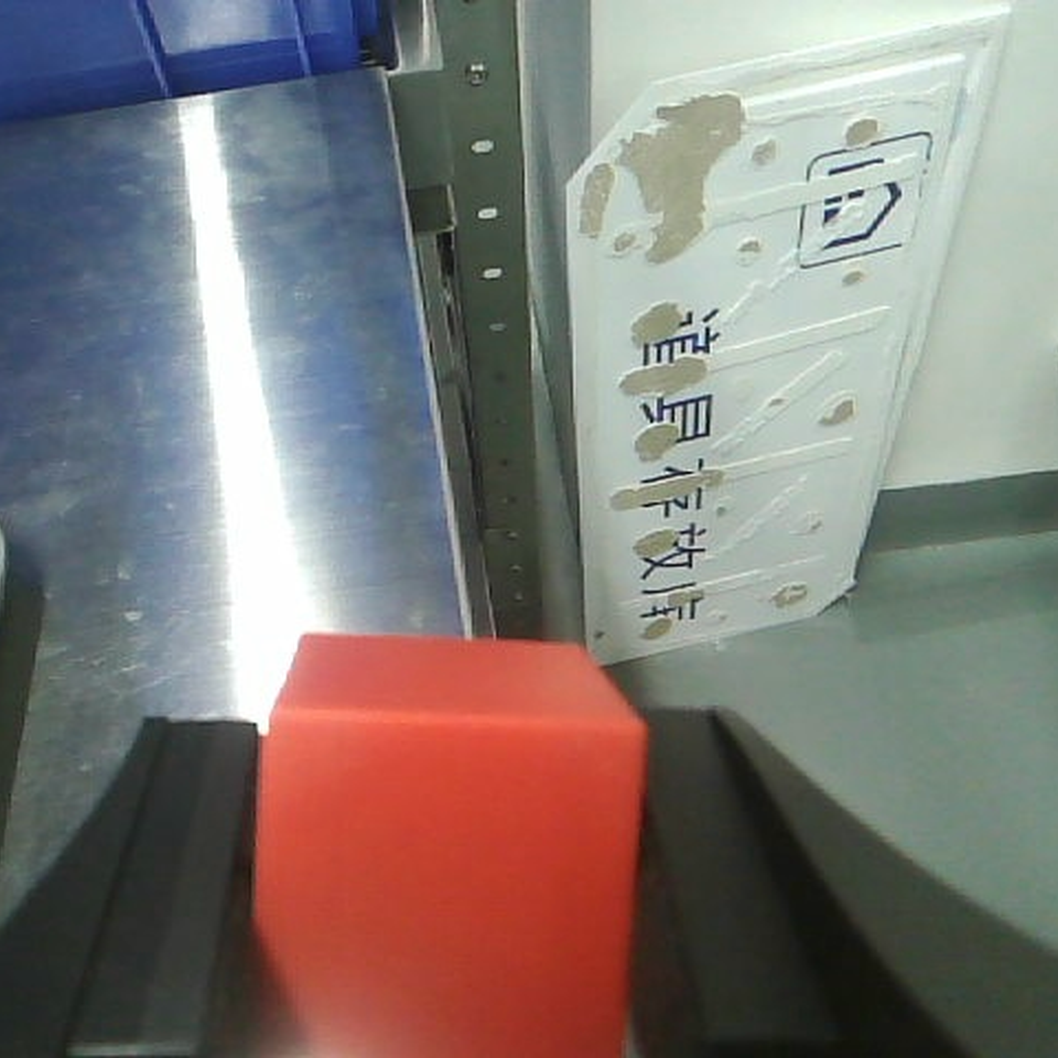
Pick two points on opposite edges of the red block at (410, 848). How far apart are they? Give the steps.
Real size: about 3.2 cm
Opposite edges: (259, 843), (636, 856)
Apparent size = sqrt((636 - 259)^2 + (856 - 843)^2) = 377 px
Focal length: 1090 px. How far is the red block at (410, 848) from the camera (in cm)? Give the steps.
Depth = focal length * real size / apparent size = 1090 * 3.2 / 377 = 9.3 cm
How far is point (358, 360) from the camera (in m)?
0.382
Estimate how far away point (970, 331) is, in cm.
97.2
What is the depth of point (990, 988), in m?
0.067
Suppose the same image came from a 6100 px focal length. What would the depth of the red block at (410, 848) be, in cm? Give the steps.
Depth = focal length * real size / apparent size = 6100 * 3.2 / 377 = 51.8 cm
